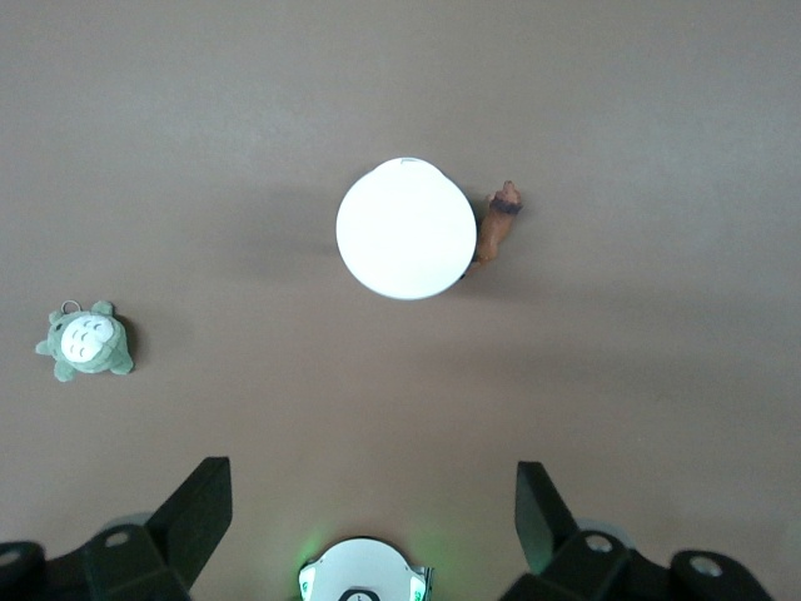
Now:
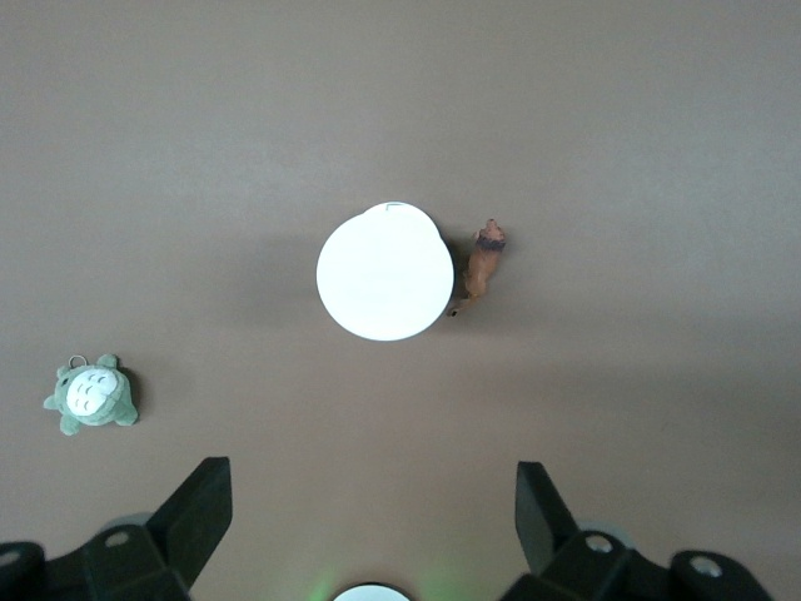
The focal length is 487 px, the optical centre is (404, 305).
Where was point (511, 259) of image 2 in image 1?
[523, 224]
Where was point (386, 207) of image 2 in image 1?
[400, 162]
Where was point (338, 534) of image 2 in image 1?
[333, 488]
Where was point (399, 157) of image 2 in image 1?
[416, 110]
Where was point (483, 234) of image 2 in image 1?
[500, 196]
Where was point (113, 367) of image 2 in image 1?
[109, 314]
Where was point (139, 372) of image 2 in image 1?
[135, 320]
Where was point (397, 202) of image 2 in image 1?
[411, 157]
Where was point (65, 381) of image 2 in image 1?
[59, 326]
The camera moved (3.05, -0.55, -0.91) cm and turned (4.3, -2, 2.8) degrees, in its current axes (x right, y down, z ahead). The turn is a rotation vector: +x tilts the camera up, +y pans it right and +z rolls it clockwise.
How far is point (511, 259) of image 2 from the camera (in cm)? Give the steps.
Match in image 1: (523, 224)
Lens distortion: small
With the camera's turn undone = (523, 224) rotated by (-4.3, 2, -2.8) degrees = (537, 254)
Disparity in x = 537 - 511 = 26 px
Pixels from centre = 537 - 404 = 133 px
Depth = (focal length * move right - pixels from centre * move ahead) / disparity = (487 * 3.05 - 133 * (-0.91)) / 26 = (1485.35 - (-121.03)) / 26 = 1606.38 / 26 = 61.8 cm
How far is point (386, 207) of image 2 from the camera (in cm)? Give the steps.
Match in image 1: (400, 162)
Lens distortion: small
With the camera's turn undone = (400, 162) rotated by (-4.3, 2, -2.8) degrees = (411, 201)
Disparity in x = 411 - 386 = 25 px
Pixels from centre = 411 - 404 = 7 px
Depth = (focal length * move right - pixels from centre * move ahead) / disparity = (487 * 3.05 - 7 * (-0.91)) / 25 = (1485.35 - (-6.37)) / 25 = 1491.72 / 25 = 59.7 cm
